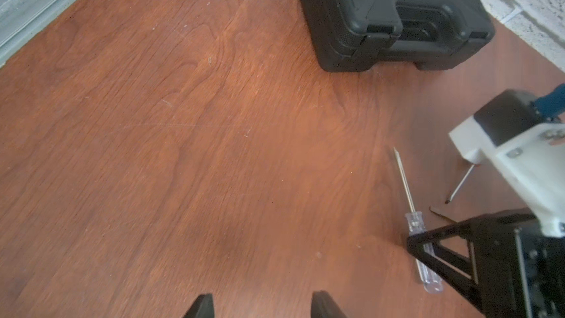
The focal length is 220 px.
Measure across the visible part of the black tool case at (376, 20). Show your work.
Physical size ≈ 23.2 cm
Opposite edges: (306, 20), (490, 20)
Apparent size = 490 − 306 = 184 px
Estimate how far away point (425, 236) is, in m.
0.22
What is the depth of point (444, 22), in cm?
27.9
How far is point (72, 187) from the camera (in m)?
0.18
